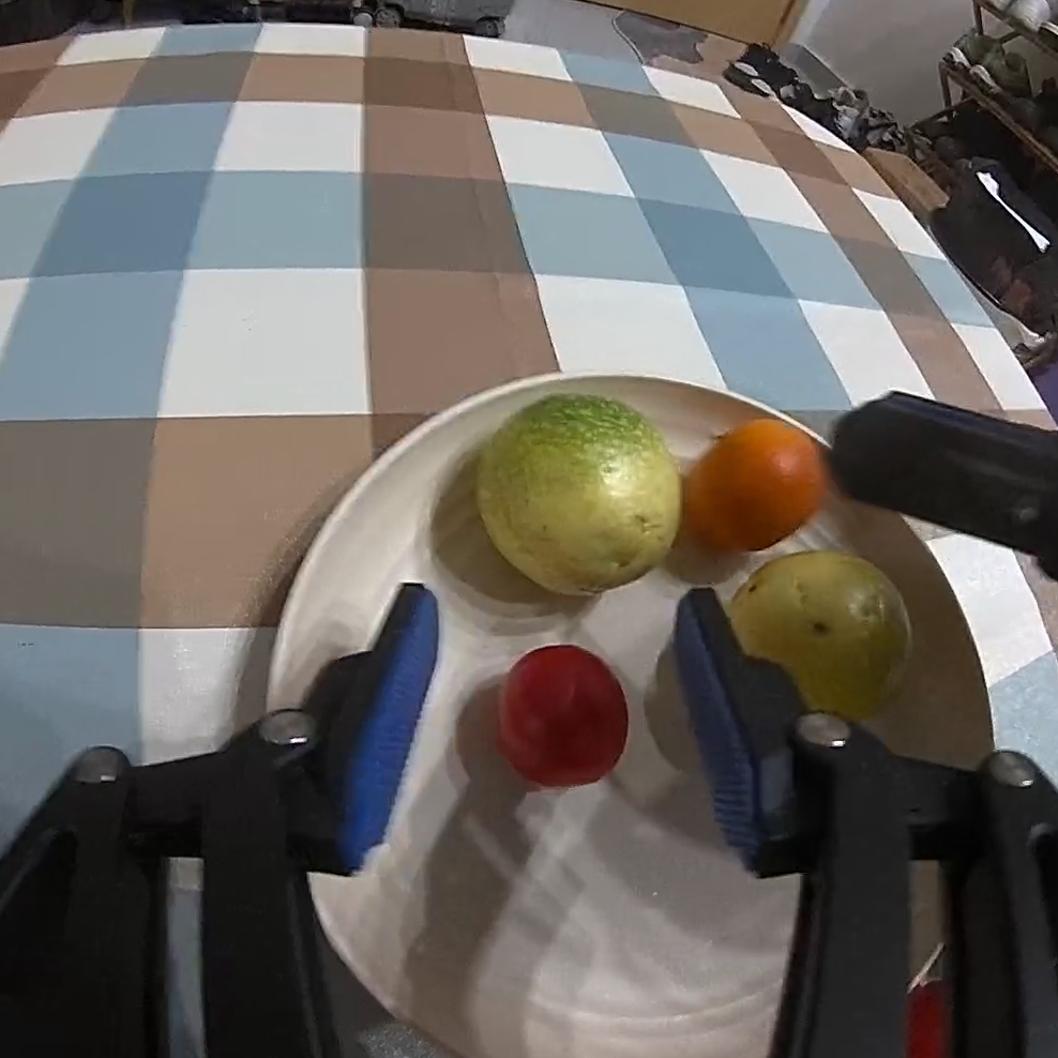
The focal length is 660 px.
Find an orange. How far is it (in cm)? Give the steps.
Position in the image: (758, 482)
Endpoints: (701, 540), (807, 434)
Apparent span = sqrt((807 - 701)^2 + (540 - 434)^2) = 150 px
Physical span ≈ 4.3 cm
Depth = focal length * physical span / apparent span = 660 * 4.3 / 150 = 18.9 cm
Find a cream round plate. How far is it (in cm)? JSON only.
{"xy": [586, 947], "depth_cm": 11.9}
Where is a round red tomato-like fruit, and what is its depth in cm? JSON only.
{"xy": [562, 699], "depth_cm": 12.7}
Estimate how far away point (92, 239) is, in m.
0.198
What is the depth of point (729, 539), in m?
0.183
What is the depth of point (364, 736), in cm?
7.9
